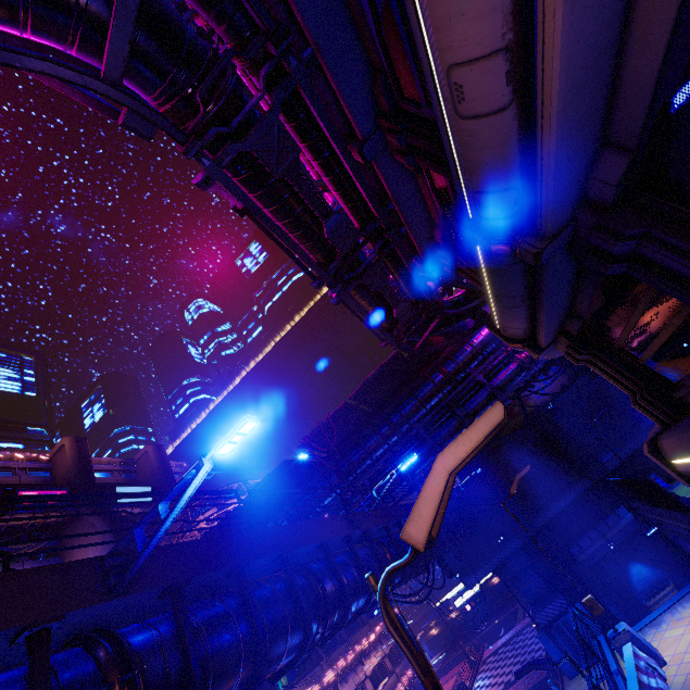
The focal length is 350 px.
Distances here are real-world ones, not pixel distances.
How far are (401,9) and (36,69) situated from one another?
5008 mm

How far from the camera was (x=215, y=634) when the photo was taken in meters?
6.05

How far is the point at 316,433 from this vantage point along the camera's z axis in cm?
2115

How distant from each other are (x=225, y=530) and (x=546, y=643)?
79.1 ft

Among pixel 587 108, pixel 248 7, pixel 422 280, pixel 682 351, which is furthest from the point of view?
pixel 422 280

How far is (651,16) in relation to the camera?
292 cm

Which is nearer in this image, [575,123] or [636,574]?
[575,123]

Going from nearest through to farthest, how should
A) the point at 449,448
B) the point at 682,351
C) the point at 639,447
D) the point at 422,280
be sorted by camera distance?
1. the point at 449,448
2. the point at 682,351
3. the point at 422,280
4. the point at 639,447

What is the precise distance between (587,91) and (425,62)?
5.38 feet

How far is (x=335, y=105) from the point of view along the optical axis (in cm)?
737

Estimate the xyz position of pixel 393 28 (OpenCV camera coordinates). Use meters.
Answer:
(0.81, -5.20, 5.70)

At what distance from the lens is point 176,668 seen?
5.24m

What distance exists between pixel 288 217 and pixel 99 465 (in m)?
77.3

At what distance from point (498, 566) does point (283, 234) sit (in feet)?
104

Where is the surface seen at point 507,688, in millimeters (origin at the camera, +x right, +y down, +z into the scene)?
(14225, 29927, 30337)

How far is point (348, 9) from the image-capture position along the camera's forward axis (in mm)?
5935

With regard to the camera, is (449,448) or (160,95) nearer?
(449,448)

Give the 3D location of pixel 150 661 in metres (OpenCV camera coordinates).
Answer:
(-2.82, 4.60, 5.07)

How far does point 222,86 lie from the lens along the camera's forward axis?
227 inches

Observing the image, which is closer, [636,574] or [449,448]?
[449,448]

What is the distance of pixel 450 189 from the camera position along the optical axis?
8433 millimetres

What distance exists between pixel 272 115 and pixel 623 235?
5800mm

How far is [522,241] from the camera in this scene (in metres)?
5.33
